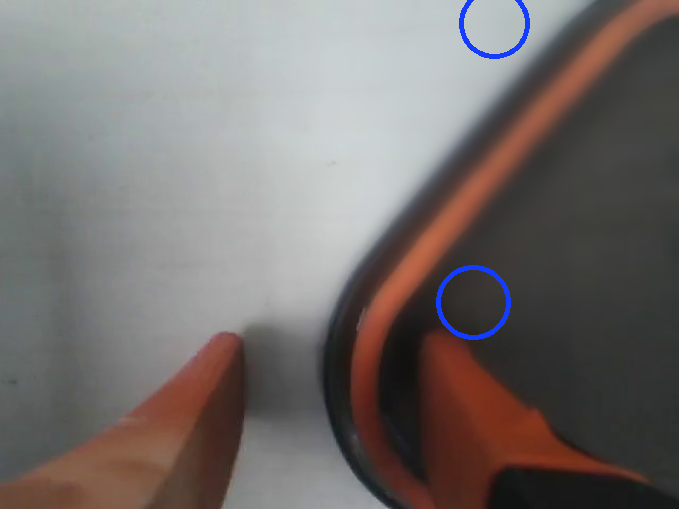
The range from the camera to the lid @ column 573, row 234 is 13.3 centimetres.
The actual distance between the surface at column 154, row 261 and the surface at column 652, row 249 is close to 12.5 centimetres.
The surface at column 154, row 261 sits 12.8 centimetres from the camera.
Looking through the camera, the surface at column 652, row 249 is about 13.5 centimetres away.
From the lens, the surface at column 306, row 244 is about 13.1 centimetres away.
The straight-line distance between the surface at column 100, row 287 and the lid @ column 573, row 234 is 11.8 centimetres.
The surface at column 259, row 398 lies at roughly 13.1 centimetres from the camera.
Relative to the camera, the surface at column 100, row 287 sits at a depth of 12.8 centimetres.
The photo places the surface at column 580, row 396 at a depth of 13.6 centimetres.
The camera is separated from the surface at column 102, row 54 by 12.7 centimetres.
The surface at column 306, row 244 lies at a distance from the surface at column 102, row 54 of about 6.7 centimetres.
